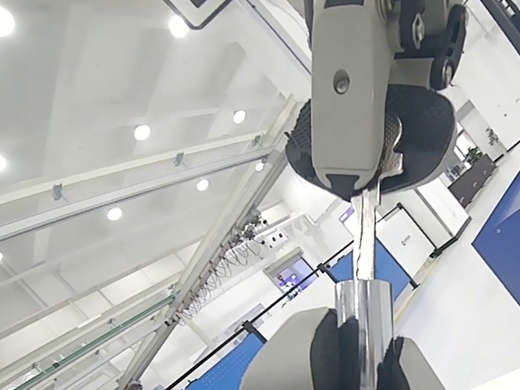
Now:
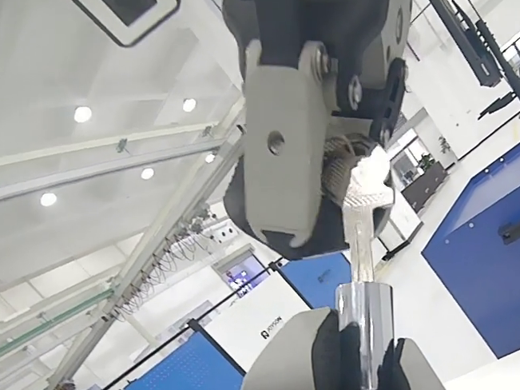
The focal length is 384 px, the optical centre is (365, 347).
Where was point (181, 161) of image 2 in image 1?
[233, 171]
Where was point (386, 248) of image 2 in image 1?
[433, 245]
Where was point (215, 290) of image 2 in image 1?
[267, 293]
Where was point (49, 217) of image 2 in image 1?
[116, 230]
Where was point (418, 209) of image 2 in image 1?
[466, 204]
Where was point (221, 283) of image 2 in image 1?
[272, 286]
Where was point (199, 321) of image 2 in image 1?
[252, 323]
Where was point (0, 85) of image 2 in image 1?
[67, 108]
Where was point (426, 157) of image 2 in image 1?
[473, 150]
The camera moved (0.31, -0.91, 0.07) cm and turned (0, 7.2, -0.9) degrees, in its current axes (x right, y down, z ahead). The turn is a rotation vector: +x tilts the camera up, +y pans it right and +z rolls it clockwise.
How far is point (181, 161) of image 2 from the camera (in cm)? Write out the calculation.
Same point in image 1: (233, 171)
Lens distortion: small
Without the rotation = (233, 171) rotated by (0, -7.2, 0.9) degrees = (179, 159)
Parallax in x = 179 - 181 = -2 px, too small to triangulate
Estimated depth ~ 521.6 cm
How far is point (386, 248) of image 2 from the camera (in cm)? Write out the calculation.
Same point in image 1: (433, 245)
Lens distortion: small
Without the rotation = (433, 245) rotated by (0, -7.2, 0.9) degrees = (386, 247)
Parallax in y = 247 - 248 = -1 px, too small to triangulate
Estimated depth ~ 659.4 cm
